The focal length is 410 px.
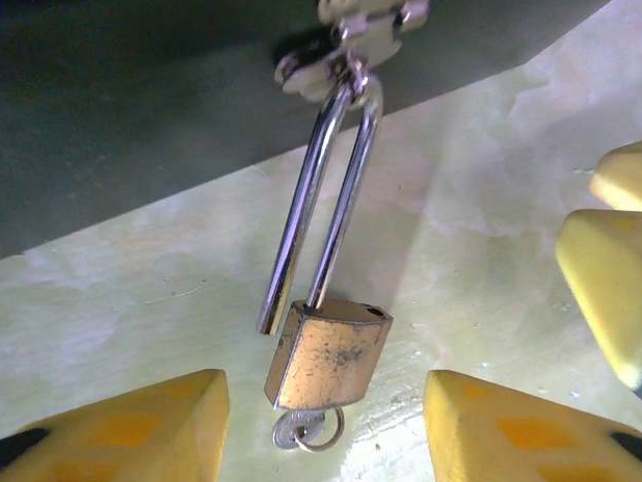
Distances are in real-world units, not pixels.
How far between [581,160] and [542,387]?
0.296 feet

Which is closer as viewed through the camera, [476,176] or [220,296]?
[220,296]

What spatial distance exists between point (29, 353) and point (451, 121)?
146 millimetres

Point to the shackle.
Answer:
(310, 179)

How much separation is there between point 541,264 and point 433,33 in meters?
0.10

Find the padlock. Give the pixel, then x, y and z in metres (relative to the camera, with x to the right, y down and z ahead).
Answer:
(326, 352), at (0.001, 0.027, 0.100)

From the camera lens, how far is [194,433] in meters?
0.07

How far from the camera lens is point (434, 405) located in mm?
87

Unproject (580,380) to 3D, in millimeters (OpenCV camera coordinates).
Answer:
(94, 51, 147)

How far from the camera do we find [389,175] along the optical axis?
13.6 centimetres

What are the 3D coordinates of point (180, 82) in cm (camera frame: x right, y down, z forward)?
(-2.1, -2.4, 6.2)

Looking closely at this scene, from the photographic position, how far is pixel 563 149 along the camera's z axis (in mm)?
160

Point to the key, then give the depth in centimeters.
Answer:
[305,432], 11.6 centimeters

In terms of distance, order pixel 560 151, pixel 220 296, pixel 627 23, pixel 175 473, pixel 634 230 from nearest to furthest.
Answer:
pixel 175 473
pixel 634 230
pixel 220 296
pixel 560 151
pixel 627 23

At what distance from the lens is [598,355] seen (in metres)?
0.15

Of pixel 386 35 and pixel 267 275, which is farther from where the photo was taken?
pixel 267 275

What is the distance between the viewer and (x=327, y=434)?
0.388 feet

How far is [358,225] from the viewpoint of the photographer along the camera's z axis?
0.13 meters

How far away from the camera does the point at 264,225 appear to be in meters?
0.12

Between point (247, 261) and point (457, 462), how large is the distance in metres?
0.07
